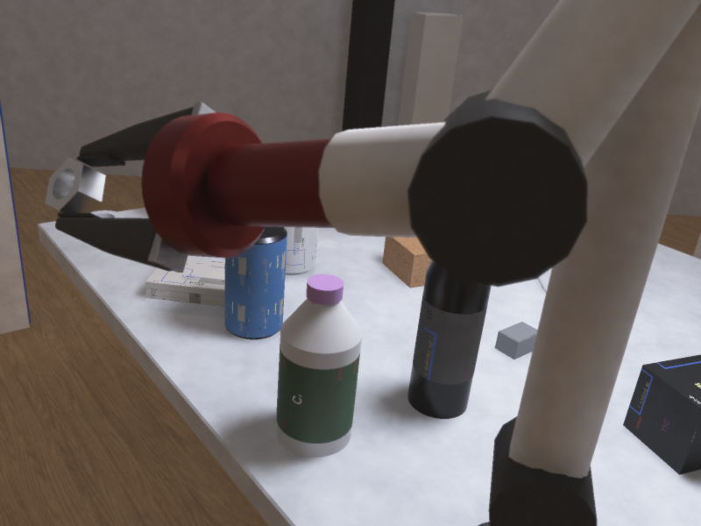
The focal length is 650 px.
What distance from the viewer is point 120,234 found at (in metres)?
0.350

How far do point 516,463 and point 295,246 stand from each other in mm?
516

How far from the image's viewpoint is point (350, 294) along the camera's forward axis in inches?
33.01

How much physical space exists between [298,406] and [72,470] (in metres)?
1.175

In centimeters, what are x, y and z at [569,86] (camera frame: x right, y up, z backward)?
(7.9, 6.4, -23.3)

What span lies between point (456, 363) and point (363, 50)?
2327 millimetres

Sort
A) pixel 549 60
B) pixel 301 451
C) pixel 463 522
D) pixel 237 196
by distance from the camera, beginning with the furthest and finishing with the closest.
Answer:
pixel 301 451, pixel 463 522, pixel 237 196, pixel 549 60

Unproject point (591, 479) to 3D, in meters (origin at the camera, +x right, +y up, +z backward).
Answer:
(0.145, -0.131, -0.389)

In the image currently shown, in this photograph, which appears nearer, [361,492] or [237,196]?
[237,196]

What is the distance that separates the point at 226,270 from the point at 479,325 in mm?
279

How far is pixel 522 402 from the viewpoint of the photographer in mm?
378

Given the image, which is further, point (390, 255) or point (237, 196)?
point (390, 255)

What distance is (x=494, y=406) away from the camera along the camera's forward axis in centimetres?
64.6

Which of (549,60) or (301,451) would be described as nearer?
(549,60)

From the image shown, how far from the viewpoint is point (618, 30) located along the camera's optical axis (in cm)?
23.7

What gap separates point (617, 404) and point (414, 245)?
33.0 cm

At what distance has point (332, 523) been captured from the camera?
493 millimetres

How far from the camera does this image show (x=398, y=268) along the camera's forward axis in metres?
0.892

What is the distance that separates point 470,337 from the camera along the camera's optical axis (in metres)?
0.586

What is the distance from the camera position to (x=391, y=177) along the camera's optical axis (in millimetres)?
252

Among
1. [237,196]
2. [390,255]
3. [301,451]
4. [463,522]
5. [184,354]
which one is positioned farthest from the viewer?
[390,255]

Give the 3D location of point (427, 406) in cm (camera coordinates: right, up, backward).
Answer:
(7.3, -13.7, -61.8)
